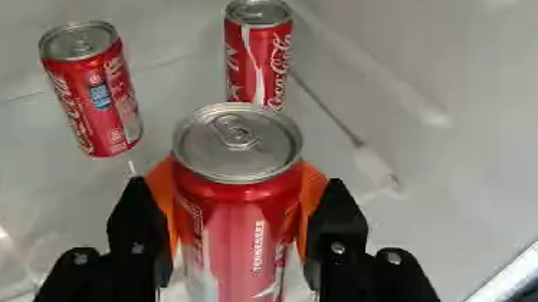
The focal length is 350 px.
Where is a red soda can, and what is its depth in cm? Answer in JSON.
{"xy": [85, 63], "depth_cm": 23.9}
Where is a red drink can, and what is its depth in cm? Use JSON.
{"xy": [258, 20], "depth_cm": 27.4}
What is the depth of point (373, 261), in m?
0.127
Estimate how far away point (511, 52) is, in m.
0.172
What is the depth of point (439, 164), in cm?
23.3
